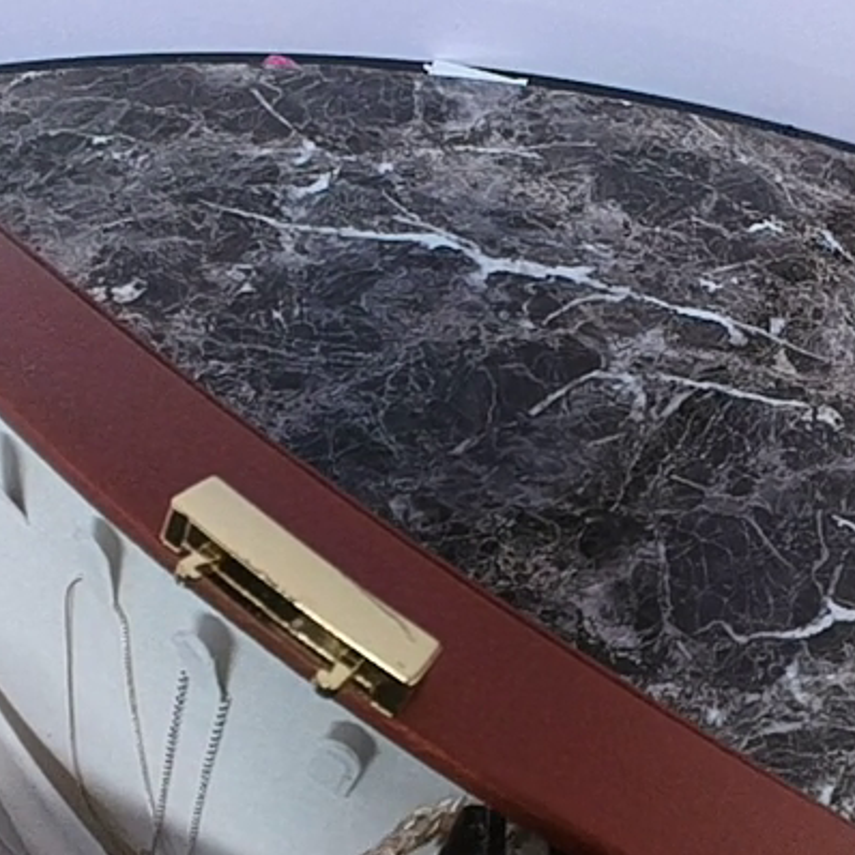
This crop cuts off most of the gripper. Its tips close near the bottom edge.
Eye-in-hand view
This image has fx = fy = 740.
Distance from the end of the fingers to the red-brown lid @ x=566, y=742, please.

24 mm.

